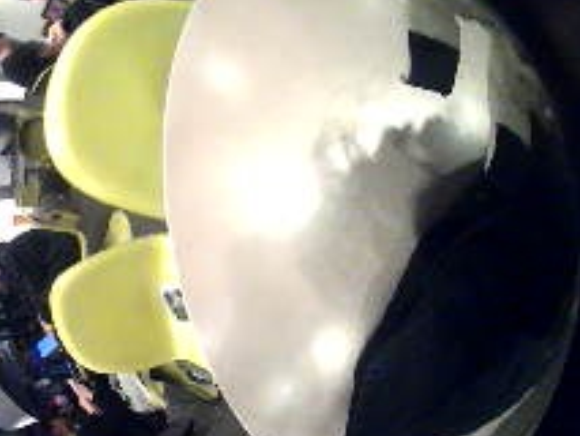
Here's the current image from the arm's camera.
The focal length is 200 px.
[INFO] measured distance the surface at column 221, row 102 to the surface at column 344, row 341: 201 millimetres
[INFO] measured distance the surface at column 72, row 377 to the surface at column 377, row 254: 1879 millimetres
[INFO] measured distance the surface at column 355, row 219 to the surface at column 298, row 235: 37 millimetres
[INFO] the surface at column 355, row 219 vs the surface at column 221, row 102 nearer: the surface at column 355, row 219
[INFO] lens-to-surface at column 344, row 341 distance: 130 millimetres
[INFO] range to the surface at column 298, row 235: 138 millimetres
[INFO] depth of the surface at column 377, row 254: 124 millimetres
[INFO] more remote of the surface at column 72, row 377 and the surface at column 175, row 203: the surface at column 72, row 377
